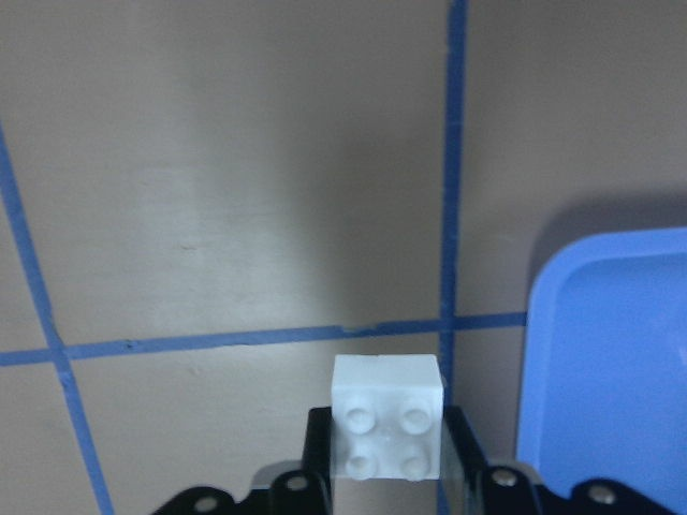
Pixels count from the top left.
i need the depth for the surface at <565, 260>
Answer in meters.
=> 0.292 m.
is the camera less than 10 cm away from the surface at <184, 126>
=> Nope.
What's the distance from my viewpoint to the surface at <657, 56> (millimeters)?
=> 264 mm.
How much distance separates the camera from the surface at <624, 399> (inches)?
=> 13.3 in.
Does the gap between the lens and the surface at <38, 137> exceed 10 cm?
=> Yep.
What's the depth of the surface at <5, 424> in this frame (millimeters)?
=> 336 mm.
